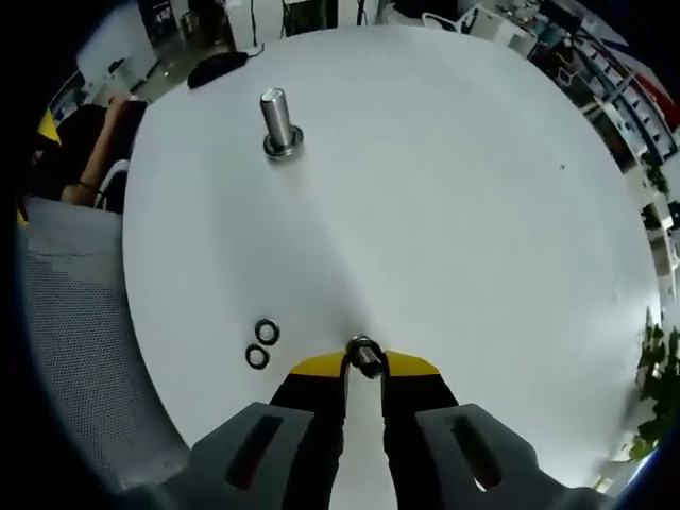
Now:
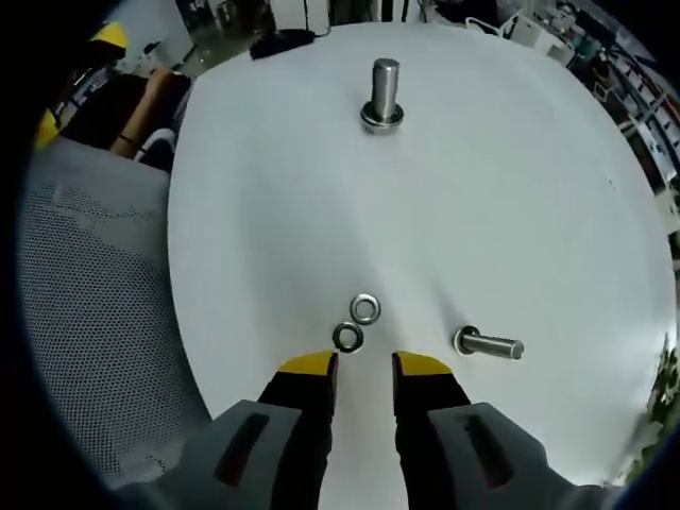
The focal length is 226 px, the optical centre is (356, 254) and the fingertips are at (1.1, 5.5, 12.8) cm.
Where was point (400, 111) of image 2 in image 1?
[299, 134]
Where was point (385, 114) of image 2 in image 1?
[283, 141]
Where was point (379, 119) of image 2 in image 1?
[279, 148]
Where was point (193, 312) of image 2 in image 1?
[156, 336]
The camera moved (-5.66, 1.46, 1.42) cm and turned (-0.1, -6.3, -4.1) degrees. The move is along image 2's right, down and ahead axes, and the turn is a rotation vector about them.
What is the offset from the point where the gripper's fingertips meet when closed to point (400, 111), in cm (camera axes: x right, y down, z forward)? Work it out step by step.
Match in image 1: (299, 134)
Lens distortion: too large to triangulate
Estimated depth ≈ 15.7 cm
Right of the camera ≈ 3.6 cm
Down from the camera ≈ -11.9 cm
From the fingertips = (right, down, depth) − fingertips = (3.6, -11.9, 15.7) − (1.1, 5.5, 12.8) = (2.5, -17.4, 2.9) cm
Would closing now pinch that exact spot? no
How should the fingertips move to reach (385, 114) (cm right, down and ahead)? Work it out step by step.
Match in image 1: (283, 141)
Lens distortion: too large to triangulate
Estimated depth ≈ 15.1 cm
Right of the camera ≈ 2.2 cm
Down from the camera ≈ -11.0 cm
From the fingertips = (right, down, depth) − fingertips = (2.2, -11.0, 15.1) − (1.1, 5.5, 12.8) = (1.1, -16.5, 2.3) cm
Would closing now pinch that exact spot? no
